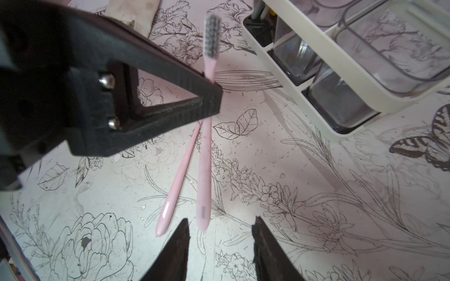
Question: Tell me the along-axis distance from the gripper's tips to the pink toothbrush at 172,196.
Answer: 9.3 centimeters

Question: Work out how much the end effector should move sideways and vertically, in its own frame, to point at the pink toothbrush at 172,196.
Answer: left by 6.6 centimeters, down by 7.1 centimeters

